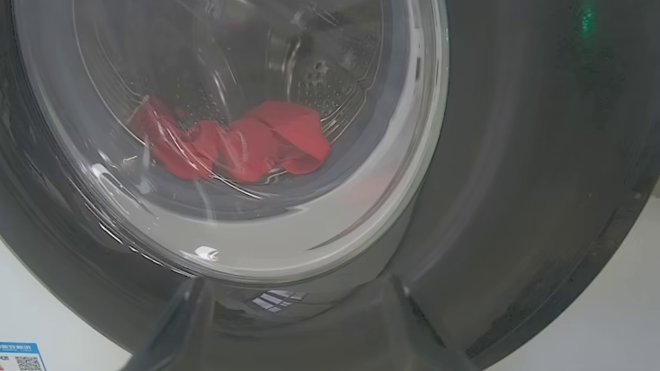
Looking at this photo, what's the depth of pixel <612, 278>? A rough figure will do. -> Pixel <612, 278> sits about 96 centimeters away.
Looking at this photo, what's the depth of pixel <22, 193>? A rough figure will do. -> Pixel <22, 193> sits about 35 centimeters away.
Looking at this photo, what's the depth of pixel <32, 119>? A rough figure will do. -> Pixel <32, 119> sits about 35 centimeters away.
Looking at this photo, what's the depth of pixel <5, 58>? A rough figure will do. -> Pixel <5, 58> sits about 33 centimeters away.
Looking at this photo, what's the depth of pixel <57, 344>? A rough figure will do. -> Pixel <57, 344> sits about 48 centimeters away.
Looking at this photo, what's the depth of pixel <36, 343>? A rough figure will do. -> Pixel <36, 343> sits about 48 centimeters away.
